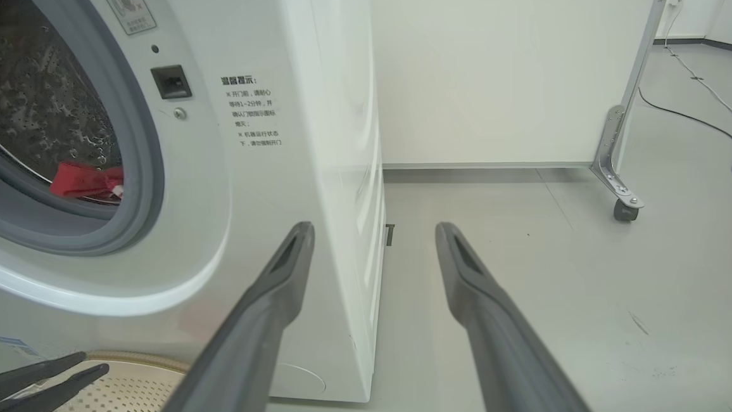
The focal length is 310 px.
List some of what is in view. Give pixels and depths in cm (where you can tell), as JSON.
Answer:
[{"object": "basket", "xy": [140, 380], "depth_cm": 38.5}, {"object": "caster wheel", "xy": [623, 210], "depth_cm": 68.8}, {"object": "dark cable", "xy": [708, 124]}, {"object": "grey gasket", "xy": [140, 165], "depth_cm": 22.8}]

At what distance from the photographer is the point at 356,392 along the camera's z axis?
391 millimetres

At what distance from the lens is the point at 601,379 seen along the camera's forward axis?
0.43 m

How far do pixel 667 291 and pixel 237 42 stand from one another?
2.454ft

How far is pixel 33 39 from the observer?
41.8 cm

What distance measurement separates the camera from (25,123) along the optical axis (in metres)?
0.38

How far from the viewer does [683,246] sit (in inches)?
24.38

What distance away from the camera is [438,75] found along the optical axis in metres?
0.70

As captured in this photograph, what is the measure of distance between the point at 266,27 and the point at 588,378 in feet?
1.86

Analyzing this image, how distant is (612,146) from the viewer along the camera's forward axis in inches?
29.63

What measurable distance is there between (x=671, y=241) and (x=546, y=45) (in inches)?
18.99

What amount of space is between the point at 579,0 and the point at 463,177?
461 millimetres

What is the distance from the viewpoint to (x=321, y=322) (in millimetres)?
304

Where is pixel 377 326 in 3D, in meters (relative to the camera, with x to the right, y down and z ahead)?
(0.018, 0.202, 0.530)

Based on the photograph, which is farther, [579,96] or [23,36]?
[579,96]

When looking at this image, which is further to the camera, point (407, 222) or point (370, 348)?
point (407, 222)

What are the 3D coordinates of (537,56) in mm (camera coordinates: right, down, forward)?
(364, -317, 656)
